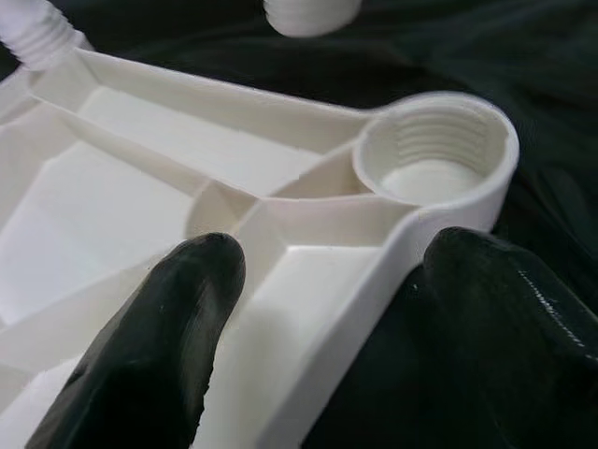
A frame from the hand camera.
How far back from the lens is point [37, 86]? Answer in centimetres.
27.7 centimetres
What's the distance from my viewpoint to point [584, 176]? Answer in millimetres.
139 millimetres
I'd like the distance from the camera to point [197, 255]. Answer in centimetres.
7.9 centimetres
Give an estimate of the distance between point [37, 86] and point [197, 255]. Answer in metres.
0.283 metres
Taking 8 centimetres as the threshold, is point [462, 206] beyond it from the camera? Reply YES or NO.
YES
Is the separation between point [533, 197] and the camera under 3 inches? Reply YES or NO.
NO
